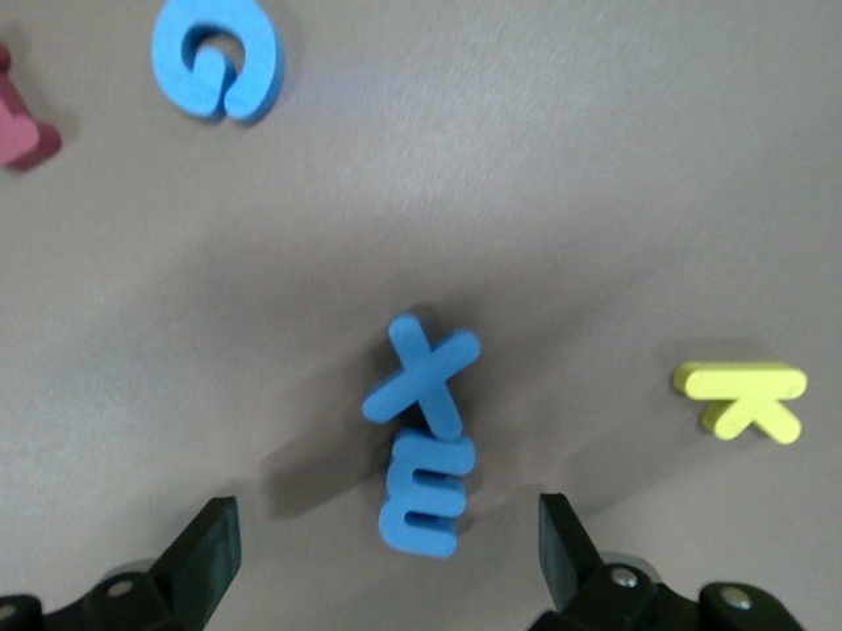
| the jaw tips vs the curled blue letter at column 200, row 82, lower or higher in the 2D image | lower |
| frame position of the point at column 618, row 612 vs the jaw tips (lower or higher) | lower |
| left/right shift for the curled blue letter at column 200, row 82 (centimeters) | left 5 |
